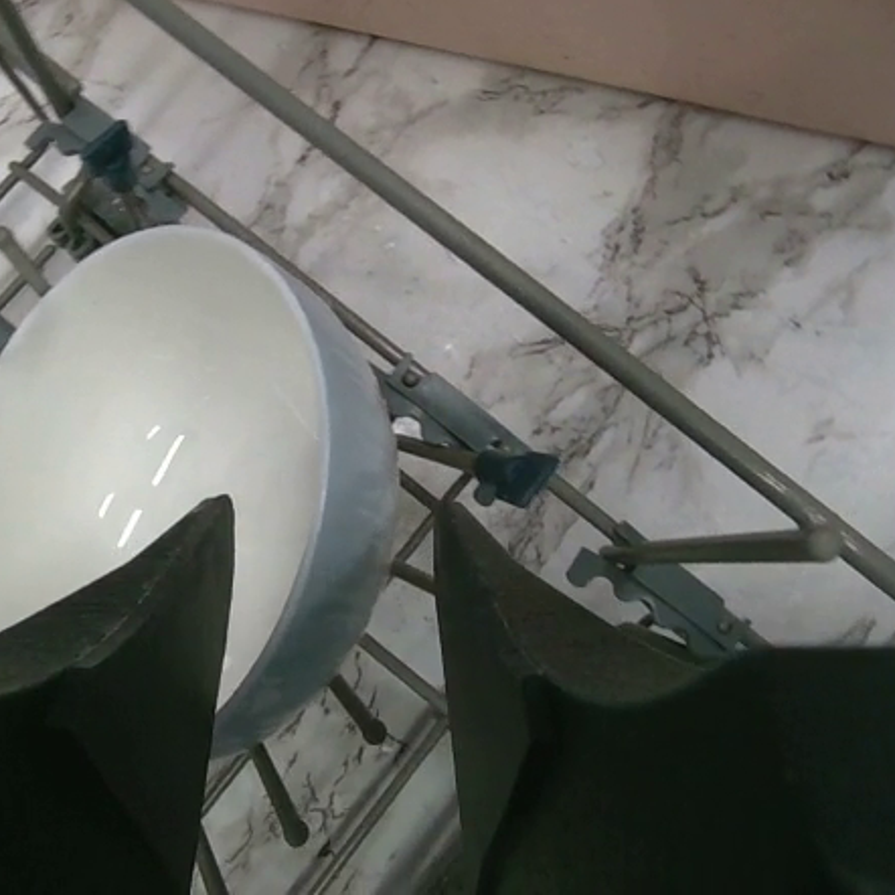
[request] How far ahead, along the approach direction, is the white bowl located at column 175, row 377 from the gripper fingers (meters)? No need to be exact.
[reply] Approximately 0.06 meters.
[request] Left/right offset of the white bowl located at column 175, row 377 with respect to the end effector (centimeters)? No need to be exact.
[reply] Close to 4 centimeters left.
